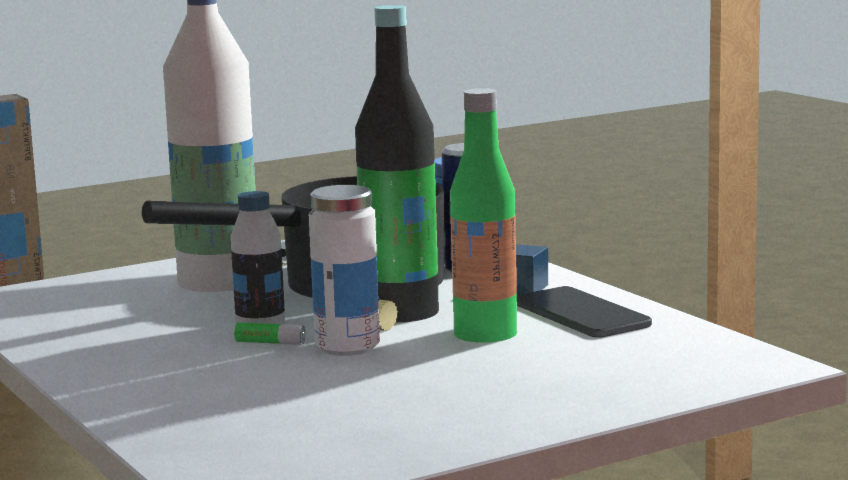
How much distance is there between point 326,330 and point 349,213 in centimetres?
11.2

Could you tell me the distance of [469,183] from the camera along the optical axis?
1554 millimetres

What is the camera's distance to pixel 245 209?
161.5 centimetres

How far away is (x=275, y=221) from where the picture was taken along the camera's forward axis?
171.4cm

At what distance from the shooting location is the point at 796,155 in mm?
6483

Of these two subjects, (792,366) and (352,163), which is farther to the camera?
(352,163)

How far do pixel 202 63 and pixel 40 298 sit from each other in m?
0.30

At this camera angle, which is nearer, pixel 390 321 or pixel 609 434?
pixel 609 434

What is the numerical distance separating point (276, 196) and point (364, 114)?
4462 millimetres

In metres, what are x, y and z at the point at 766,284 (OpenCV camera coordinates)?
(0.960, 0.125, 4.777)

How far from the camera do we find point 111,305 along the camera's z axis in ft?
5.72

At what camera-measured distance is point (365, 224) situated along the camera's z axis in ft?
5.03

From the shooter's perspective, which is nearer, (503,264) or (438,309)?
(503,264)

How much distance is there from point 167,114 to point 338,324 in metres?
0.35

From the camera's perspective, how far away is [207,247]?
5.802ft

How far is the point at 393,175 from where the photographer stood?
1618 mm

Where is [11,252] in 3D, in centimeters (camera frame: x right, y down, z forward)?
(-111.0, 3.4, 458.9)
